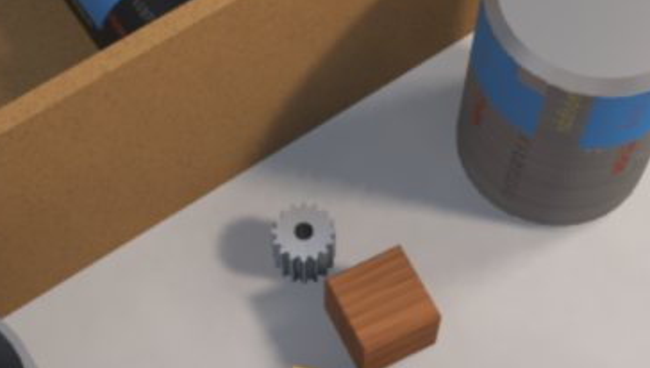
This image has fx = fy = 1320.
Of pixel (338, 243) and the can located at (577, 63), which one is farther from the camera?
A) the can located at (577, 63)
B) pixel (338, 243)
B
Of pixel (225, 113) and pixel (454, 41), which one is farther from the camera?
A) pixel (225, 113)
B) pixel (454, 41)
B
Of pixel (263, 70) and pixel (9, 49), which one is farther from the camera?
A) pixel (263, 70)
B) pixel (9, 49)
B
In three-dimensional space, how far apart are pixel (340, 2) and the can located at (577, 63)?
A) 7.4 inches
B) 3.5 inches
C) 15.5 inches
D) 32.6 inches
B
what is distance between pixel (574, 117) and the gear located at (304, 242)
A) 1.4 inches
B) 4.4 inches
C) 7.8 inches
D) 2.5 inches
B
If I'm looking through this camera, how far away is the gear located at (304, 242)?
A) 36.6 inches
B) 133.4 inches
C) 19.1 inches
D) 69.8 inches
C
